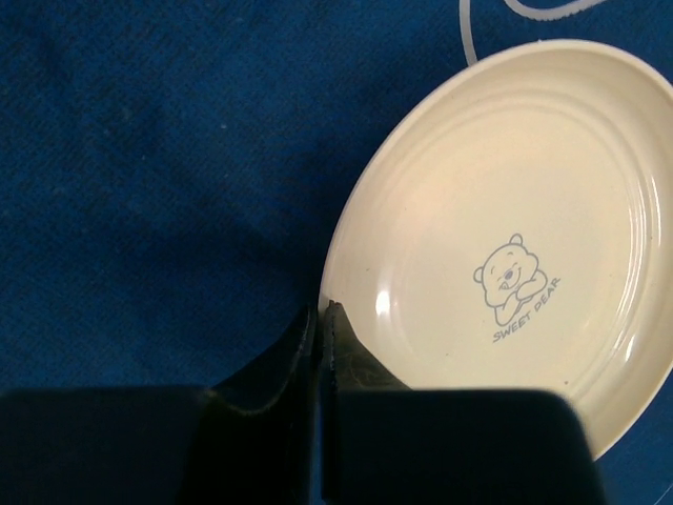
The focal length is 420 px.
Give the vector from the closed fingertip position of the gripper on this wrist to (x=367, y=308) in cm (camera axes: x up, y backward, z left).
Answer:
(-0.3, -2.7, -1.7)

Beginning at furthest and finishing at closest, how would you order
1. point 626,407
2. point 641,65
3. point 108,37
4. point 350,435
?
point 626,407, point 641,65, point 108,37, point 350,435

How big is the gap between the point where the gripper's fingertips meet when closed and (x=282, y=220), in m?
0.041

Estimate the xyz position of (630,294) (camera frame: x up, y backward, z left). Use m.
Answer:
(-0.020, -0.215, -0.153)

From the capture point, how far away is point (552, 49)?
150 mm

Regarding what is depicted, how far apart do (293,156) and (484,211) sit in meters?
0.085

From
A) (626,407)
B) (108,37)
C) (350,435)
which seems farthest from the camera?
(626,407)

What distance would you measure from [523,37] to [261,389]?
0.580ft

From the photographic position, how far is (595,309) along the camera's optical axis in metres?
0.213

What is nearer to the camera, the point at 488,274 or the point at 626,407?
the point at 488,274

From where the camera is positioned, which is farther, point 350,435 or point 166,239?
point 166,239

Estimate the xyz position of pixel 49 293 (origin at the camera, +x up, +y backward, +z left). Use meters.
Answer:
(-0.014, -0.152, 0.107)

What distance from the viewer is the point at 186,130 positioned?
15.0 centimetres

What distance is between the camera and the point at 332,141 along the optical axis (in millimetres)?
163

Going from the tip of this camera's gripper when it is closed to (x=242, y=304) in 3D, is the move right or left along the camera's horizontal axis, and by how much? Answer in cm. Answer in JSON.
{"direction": "left", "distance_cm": 3.4}

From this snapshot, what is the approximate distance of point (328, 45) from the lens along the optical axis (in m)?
0.155

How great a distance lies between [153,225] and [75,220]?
2.6cm

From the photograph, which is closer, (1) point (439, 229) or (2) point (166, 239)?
(2) point (166, 239)

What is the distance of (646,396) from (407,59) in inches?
8.10

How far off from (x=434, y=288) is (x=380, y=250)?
33 millimetres

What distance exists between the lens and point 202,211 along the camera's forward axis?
15.7 centimetres

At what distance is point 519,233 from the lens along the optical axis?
188 millimetres

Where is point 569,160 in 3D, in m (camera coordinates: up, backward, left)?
(0.043, -0.185, -0.104)

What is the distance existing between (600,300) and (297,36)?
0.193m

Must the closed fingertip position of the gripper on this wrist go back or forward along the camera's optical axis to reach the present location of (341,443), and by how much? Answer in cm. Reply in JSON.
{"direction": "back", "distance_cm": 11.8}

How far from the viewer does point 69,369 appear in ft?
0.530

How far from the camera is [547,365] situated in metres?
0.214
